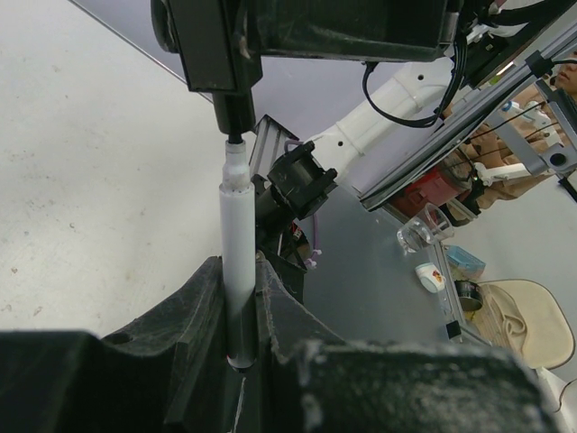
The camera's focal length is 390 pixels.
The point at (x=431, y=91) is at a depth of 47 centimetres.
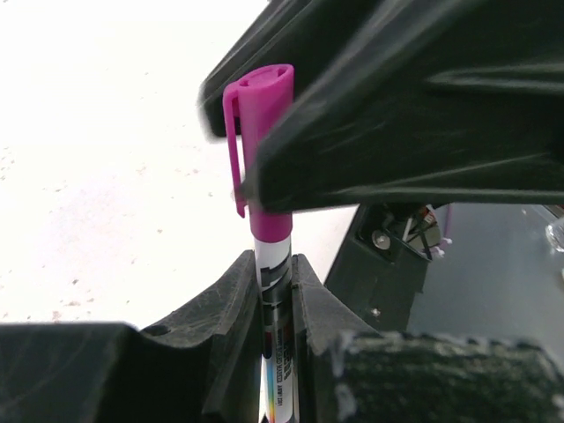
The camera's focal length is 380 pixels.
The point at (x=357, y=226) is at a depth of 54 centimetres.
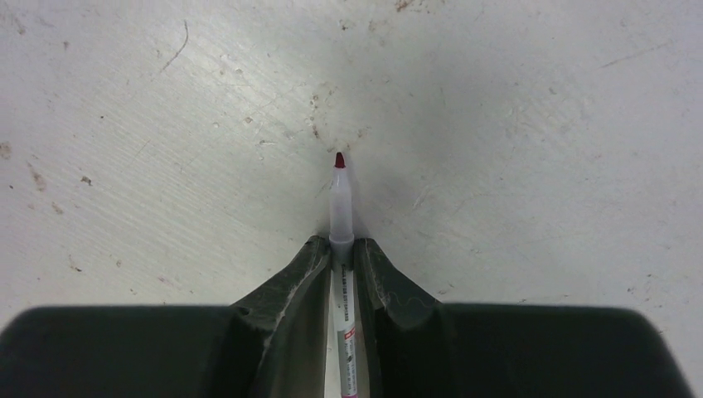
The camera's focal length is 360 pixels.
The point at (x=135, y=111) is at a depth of 13 centimetres.
